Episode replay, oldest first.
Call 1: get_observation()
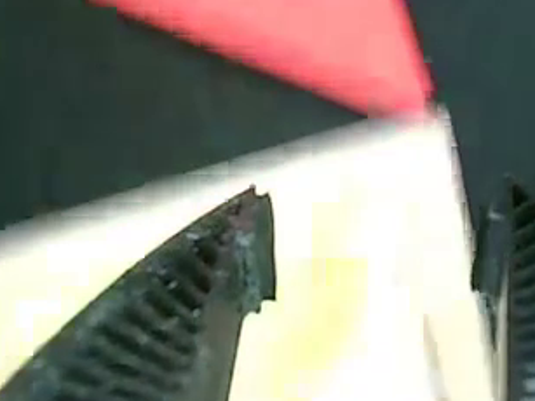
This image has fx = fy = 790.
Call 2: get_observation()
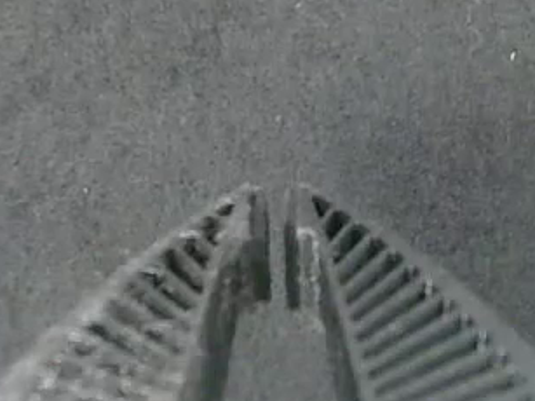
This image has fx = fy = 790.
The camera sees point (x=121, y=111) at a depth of 0.168 m.
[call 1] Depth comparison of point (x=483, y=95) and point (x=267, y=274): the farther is point (x=483, y=95).
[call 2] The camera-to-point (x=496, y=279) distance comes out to 0.163 m.
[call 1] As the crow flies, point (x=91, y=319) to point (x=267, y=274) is 0.035 m.
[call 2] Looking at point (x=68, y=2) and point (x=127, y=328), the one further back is point (x=68, y=2).
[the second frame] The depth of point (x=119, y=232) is 0.167 m.
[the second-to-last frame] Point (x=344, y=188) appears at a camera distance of 0.165 m.
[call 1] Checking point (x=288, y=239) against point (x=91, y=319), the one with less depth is point (x=91, y=319).
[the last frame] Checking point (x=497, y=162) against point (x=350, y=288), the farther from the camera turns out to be point (x=497, y=162).
